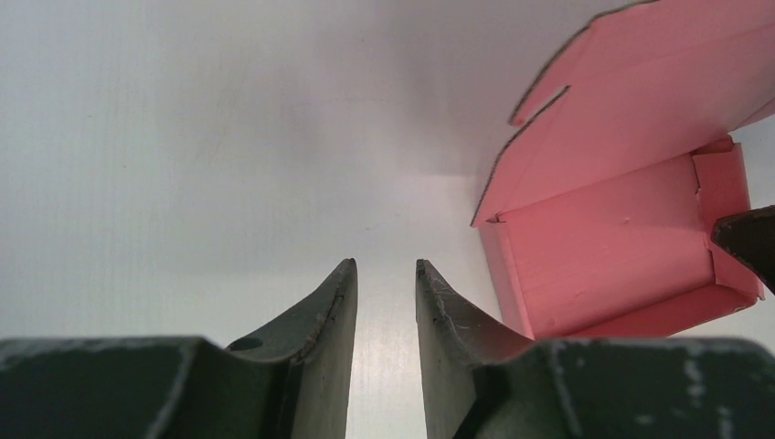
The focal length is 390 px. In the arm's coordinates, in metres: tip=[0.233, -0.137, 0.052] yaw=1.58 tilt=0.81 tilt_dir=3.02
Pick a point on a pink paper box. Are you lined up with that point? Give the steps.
Pink paper box: at (617, 177)
Where the gripper would land if lowered vertically: (373, 249)
Gap right in the picture ≈ 0.125 m
Gap up in the picture ≈ 0.036 m
Picture right, in the arm's axes = (cos(yaw), sin(yaw)) = (cos(1.58), sin(1.58)) = (-0.009, 1.000)
Picture up, in the arm's axes = (-sin(yaw), cos(yaw)) = (-1.000, -0.009)
Move = gap right × picture right + gap up × picture up = 0.125 × (-0.009, 1.000) + 0.036 × (-1.000, -0.009) = (-0.037, 0.125) m
New position = tip + move = (0.233, -0.137) + (-0.037, 0.125) = (0.196, -0.012) m
Distance to move = √((-0.037)² + 0.125²) = 0.130 m
Lined up (within 0.02 m)? 0.130 ≥ 0.02, so no
